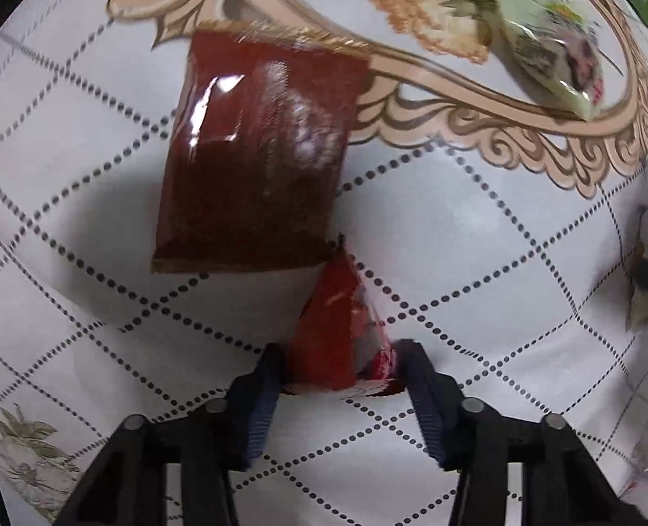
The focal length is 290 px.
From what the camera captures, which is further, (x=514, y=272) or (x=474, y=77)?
(x=514, y=272)

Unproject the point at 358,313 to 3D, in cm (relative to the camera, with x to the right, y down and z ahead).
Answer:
(1.1, 1.6, 8.9)

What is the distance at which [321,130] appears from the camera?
0.090 m

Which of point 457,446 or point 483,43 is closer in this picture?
point 457,446

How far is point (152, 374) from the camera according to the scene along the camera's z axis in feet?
0.362

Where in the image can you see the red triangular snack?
[340,330]

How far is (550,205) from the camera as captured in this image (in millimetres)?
103

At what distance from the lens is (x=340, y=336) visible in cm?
8.8

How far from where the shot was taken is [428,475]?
0.382 feet

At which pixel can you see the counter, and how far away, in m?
[482,234], 0.106 m

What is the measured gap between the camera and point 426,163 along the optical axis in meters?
0.100

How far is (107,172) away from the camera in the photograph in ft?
0.291

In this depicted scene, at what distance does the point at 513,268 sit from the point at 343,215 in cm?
8.1

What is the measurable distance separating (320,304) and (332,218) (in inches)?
1.24

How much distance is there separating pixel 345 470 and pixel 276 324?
84 millimetres

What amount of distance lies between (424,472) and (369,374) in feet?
0.287

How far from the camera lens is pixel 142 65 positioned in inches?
3.07

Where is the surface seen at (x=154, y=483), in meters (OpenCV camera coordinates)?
(-0.042, 0.052, 0.046)

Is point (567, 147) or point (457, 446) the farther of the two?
point (567, 147)
